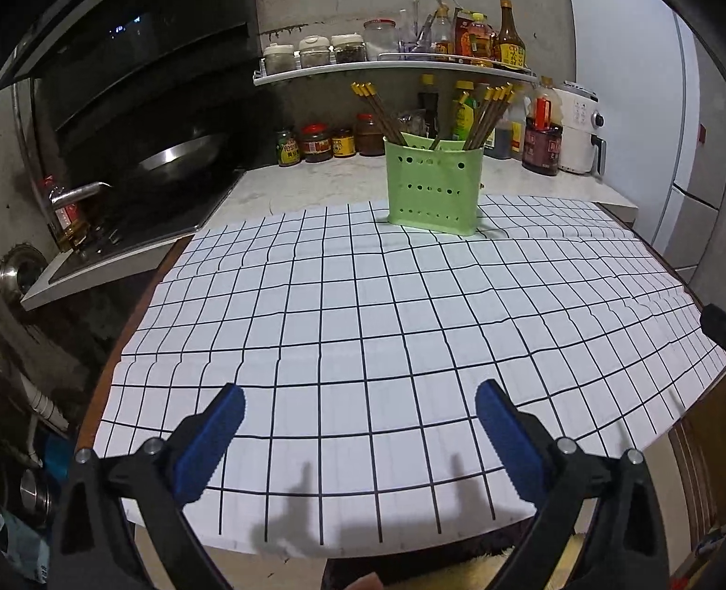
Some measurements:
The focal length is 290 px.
the green perforated utensil holder located at (433, 186) range from camera (inches): 14.8
the point at (300, 399) distance to camera (inches): 8.9
the point at (530, 101) z-depth (inches): 24.6
the point at (323, 429) camera depth (inches): 8.1
farthest of the white grid cloth located at (360, 338) and the point at (435, 67): point at (435, 67)
closer to viewer the point at (402, 424) vs the point at (377, 89): point at (402, 424)
the point at (521, 311) distance to camera (inches): 11.0
